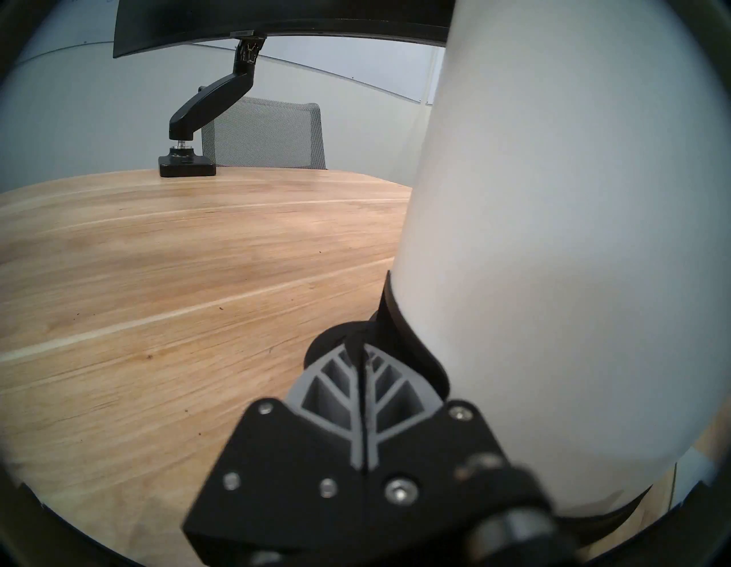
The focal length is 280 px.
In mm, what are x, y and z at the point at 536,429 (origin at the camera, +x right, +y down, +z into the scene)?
(46, 40, 65)

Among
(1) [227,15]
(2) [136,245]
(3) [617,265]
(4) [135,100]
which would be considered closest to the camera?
(3) [617,265]

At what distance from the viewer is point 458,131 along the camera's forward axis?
75 millimetres

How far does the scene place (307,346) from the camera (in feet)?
0.50

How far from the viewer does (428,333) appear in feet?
0.29

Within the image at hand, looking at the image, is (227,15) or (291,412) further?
(227,15)

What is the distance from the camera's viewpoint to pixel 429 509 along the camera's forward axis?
4.5 centimetres

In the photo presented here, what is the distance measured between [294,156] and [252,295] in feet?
3.25

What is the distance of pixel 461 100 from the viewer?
73 millimetres

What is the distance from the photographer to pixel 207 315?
158mm

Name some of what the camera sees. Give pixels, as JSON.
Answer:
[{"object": "black foot pedal", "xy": [336, 341]}]

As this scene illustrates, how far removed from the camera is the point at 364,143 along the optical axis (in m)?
2.13

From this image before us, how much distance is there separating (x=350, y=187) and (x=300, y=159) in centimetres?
57.7

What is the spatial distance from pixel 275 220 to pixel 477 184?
0.941 ft

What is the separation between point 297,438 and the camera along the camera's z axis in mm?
64

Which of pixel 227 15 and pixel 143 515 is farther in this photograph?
pixel 227 15

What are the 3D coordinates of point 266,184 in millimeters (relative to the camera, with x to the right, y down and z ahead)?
(-170, -166, 485)

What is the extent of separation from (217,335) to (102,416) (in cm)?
6.6
